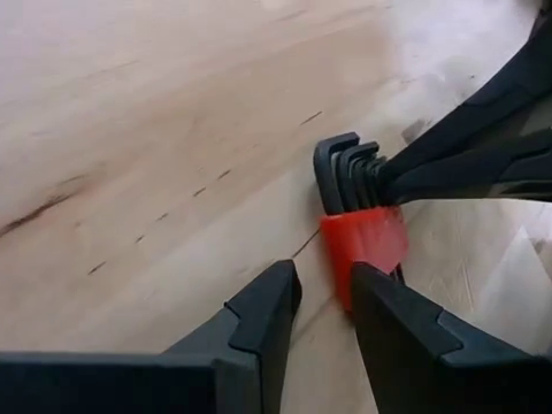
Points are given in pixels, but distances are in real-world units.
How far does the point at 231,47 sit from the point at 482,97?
0.077 metres

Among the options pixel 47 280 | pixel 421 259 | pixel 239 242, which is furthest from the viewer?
pixel 421 259

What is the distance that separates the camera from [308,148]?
0.382 feet

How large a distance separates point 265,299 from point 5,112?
0.066m

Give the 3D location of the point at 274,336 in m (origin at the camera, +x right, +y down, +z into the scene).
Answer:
(0.000, 0.025, 0.073)

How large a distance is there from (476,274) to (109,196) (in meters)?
0.144

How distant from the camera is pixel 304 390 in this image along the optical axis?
100 mm

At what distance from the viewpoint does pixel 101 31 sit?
0.089 m

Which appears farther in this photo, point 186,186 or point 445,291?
point 445,291

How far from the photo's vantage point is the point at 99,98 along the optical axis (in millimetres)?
87

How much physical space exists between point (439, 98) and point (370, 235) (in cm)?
8.6

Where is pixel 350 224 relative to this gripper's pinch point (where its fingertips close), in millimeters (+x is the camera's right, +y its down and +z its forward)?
(10, -15, 4)

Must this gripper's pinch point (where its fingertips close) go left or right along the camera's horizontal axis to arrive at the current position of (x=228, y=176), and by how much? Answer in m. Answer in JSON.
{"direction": "left", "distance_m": 0.025}

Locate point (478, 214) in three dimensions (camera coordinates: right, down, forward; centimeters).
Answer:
(9.1, 0.3, 16.5)

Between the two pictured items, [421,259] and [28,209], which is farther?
[421,259]

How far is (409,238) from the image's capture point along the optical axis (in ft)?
0.451

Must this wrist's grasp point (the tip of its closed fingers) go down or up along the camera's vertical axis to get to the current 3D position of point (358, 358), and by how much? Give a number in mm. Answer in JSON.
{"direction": "down", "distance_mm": 26}

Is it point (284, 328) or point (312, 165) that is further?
point (312, 165)

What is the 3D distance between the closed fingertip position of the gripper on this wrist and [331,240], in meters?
0.011

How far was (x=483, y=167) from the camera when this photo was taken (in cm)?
11.0

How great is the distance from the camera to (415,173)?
12.1 centimetres

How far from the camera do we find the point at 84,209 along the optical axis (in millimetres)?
81

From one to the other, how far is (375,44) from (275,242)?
0.306ft

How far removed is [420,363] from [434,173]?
0.236 feet

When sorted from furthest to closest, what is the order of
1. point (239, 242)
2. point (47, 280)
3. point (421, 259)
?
point (421, 259) → point (239, 242) → point (47, 280)

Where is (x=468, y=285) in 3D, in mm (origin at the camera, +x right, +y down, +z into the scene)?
(79, 32, 150)

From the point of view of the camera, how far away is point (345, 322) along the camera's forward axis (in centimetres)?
11.1
